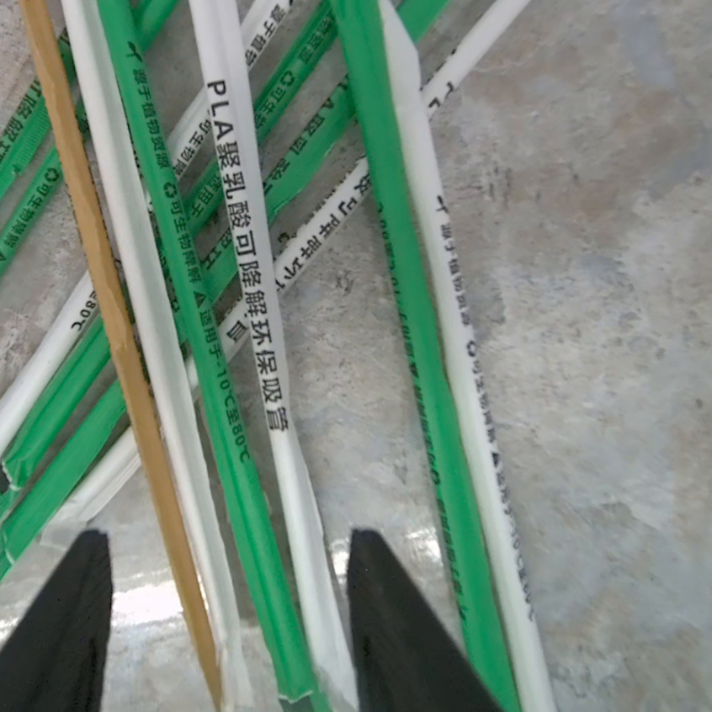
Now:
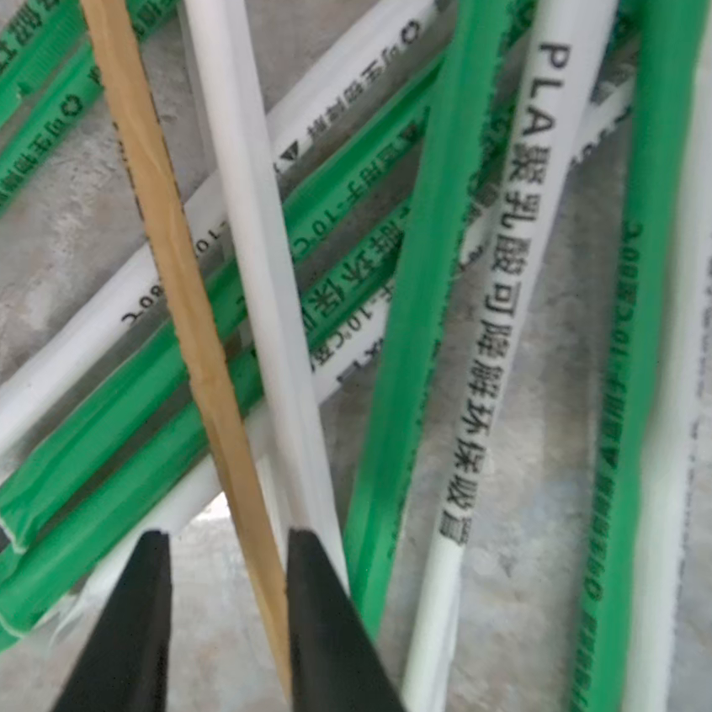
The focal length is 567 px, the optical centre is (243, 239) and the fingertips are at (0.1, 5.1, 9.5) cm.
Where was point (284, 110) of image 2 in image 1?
[169, 150]
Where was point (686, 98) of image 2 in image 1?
[392, 124]
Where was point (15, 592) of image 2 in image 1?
[16, 520]
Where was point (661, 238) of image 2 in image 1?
[404, 213]
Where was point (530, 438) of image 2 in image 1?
[399, 371]
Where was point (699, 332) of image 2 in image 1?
[449, 276]
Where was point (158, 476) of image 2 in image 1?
[107, 422]
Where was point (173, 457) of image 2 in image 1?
[115, 407]
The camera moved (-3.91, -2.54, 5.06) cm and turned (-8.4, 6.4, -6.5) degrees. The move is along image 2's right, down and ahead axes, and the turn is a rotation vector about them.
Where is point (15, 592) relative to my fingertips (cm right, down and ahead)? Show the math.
In image 1: (16, 520)
Lens distortion: small
With the camera's turn undone = (16, 520) rotated by (8.4, -6.4, 6.5) degrees = (-72, 405)
Shift in y = 405 - 592 = -187 px
Pixels from centre = 405 - 239 = 166 px
Depth = (focal length * move down - pixels from centre * move ahead) / shift = (567 * (-2.54) - 166 * 5.06) / (-187) = (-1440.18 - 839.96) / (-187) = -2280.14 / (-187) = 12.2 cm
Right of the camera: about -4.9 cm
Down from the camera: about 7.1 cm
Offset = (right, down, depth) - fingertips = (-4.9, 7.1, 12.2) - (0.1, 5.1, 9.5) = (-5.0, 2.0, 2.7) cm
Would closing now pinch that exact spot? no
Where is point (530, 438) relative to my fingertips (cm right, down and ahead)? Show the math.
In image 1: (399, 371)
Lens distortion: small
With the camera's turn undone = (399, 371) rotated by (8.4, -6.4, 6.5) degrees = (319, 296)
Shift in x = 319 - 530 = -211 px
Pixels from centre = 319 - 243 = 76 px
Depth = (focal length * move right - pixels from centre * move ahead) / shift = (567 * (-3.91) - 76 * 5.06) / (-211) = (-2216.97 - 384.56) / (-211) = -2601.53 / (-211) = 12.3 cm
Right of the camera: about 6.3 cm
Down from the camera: about 4.1 cm
Offset = (right, down, depth) - fingertips = (6.3, 4.1, 12.3) - (0.1, 5.1, 9.5) = (6.2, -1.0, 2.8) cm
Would closing now pinch that exact spot? no
